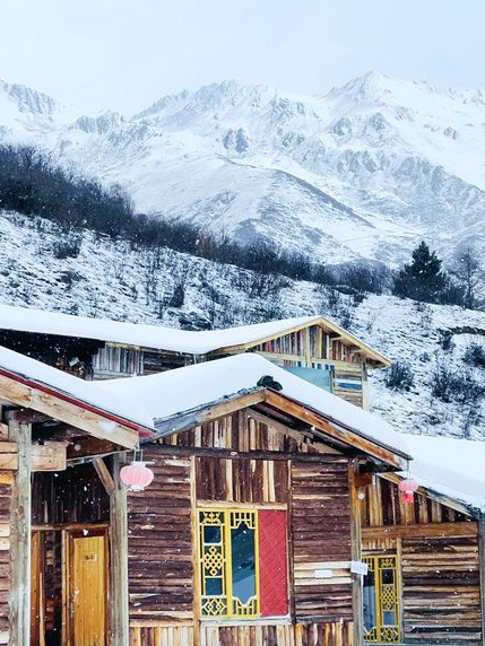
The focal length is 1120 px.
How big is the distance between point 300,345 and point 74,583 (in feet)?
47.6

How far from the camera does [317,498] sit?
53.6ft

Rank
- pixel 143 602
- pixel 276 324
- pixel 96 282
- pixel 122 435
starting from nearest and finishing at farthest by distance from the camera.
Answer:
pixel 122 435 < pixel 143 602 < pixel 276 324 < pixel 96 282

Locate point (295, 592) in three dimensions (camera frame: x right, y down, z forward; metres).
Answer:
(0.76, 3.87, 15.86)

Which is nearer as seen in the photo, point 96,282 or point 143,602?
point 143,602

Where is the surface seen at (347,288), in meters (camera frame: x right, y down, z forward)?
(4.84, -1.58, 51.53)

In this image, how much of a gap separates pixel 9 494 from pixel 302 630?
765 cm

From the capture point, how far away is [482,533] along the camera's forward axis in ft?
62.8

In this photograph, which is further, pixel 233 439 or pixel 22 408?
pixel 233 439

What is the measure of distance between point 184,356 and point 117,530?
12.8 m

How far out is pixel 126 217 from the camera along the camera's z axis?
4916 cm

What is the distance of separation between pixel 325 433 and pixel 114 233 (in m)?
31.8

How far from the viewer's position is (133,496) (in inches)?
586

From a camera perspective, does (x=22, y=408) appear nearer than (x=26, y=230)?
Yes

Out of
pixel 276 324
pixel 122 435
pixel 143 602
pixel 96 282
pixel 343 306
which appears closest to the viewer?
pixel 122 435

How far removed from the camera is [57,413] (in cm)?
914

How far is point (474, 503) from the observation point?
19.0 meters

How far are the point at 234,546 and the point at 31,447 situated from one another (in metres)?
6.63

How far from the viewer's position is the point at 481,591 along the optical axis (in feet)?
62.5

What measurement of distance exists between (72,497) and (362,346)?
15424 millimetres

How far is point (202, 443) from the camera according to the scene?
15.6 meters

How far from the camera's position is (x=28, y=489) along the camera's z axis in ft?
30.9

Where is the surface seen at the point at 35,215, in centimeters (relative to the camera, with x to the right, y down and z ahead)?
(-823, -429, 4487)
